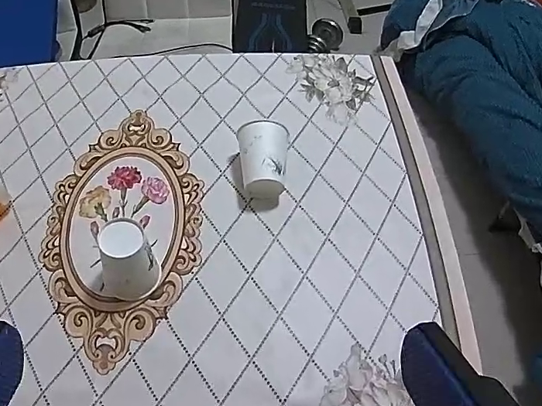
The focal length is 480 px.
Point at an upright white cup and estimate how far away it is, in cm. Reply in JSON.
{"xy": [262, 156], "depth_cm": 64.0}
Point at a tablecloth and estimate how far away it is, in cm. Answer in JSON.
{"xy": [251, 347], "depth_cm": 51.1}
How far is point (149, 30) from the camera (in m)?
1.347
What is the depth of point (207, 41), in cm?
132.0
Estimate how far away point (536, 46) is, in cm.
133.6
